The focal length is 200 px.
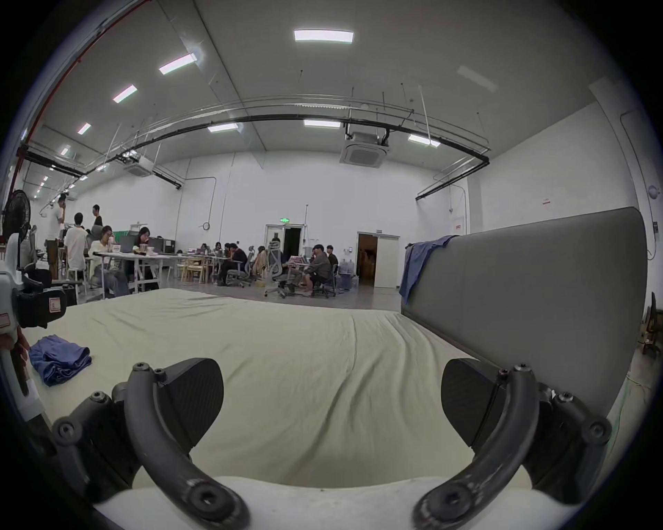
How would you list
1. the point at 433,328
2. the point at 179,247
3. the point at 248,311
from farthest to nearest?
the point at 179,247, the point at 248,311, the point at 433,328

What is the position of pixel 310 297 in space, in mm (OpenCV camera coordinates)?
(-479, 749, 4522)

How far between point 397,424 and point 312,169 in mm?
8126

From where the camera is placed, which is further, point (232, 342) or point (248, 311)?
point (248, 311)

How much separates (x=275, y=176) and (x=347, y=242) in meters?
3.925

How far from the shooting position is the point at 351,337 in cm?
86.2

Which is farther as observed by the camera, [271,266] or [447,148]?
[447,148]

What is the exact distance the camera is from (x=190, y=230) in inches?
274.92

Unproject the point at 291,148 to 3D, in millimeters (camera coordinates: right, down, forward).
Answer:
(-1642, -4751, 7019)

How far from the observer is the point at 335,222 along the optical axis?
289.09 inches

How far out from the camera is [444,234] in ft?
24.771

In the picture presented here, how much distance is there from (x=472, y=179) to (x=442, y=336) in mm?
8420

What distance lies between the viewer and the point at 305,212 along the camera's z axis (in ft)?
23.875

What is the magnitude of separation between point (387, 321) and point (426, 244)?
1.737 ft

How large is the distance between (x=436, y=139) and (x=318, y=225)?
501.9 cm

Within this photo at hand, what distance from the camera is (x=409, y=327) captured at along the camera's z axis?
40.26 inches

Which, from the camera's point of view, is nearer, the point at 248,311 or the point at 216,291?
the point at 248,311

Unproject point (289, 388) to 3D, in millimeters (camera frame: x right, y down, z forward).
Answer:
(-110, 323, 445)

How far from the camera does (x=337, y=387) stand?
46.9 cm

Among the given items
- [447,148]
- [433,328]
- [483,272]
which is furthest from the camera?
[447,148]

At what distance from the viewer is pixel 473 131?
384.5 centimetres

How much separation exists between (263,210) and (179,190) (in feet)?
15.131

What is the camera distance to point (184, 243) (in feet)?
22.898
